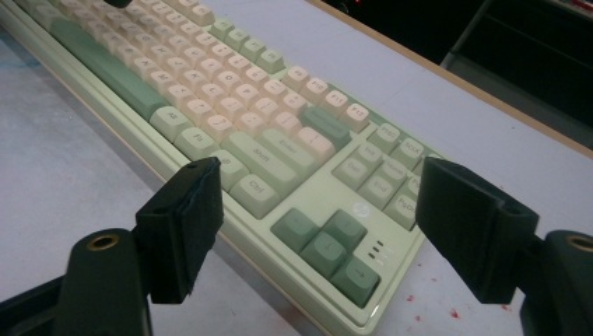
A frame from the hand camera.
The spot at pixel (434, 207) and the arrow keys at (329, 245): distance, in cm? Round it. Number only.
7
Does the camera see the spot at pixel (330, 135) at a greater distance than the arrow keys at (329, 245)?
yes
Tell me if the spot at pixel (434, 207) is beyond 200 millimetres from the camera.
no
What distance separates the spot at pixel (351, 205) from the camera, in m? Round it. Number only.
0.18
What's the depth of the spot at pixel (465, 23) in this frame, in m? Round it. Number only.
1.40
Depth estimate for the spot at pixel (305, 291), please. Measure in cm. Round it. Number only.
14
